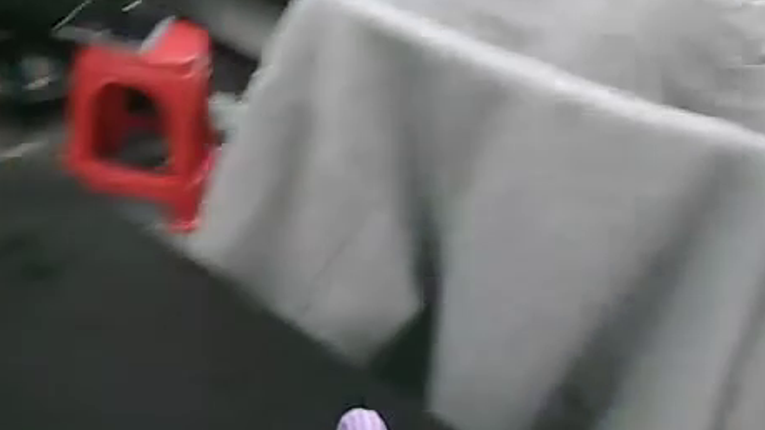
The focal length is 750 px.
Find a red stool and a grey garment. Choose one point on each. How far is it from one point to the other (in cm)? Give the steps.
Red stool: pixel (167, 72), depth: about 161.7 cm
Grey garment: pixel (619, 247), depth: about 64.9 cm
Difference in the image plane: about 84.2 cm
Depth difference = 161.7 - 64.9 = 96.8 cm
Straight-line distance = sqrt(difference in the image plane^2 + depth difference^2) = sqrt(84.2^2 + 96.8^2) = 128.3 cm
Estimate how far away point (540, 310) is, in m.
0.690
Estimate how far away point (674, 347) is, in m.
0.700
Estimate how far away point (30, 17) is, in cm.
184.2
